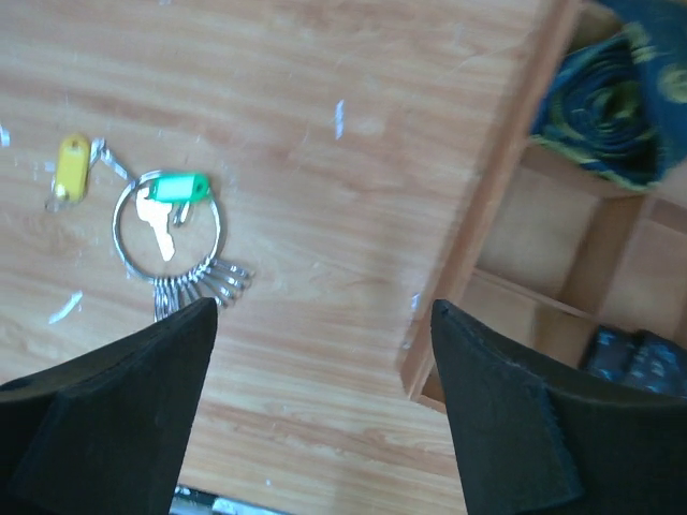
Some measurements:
To fix the centring error on the yellow-tagged key at (75, 149), should the camera be rotated right or left?
=> left
Ignoring the half of the frame that the part of the blue cloth at (612, 113) is in, which half remains to look at, right or left?
=> left
Would panning the wrist camera slightly right bring the shallow wooden compartment tray at (561, 252) nearer the image centre?
=> yes
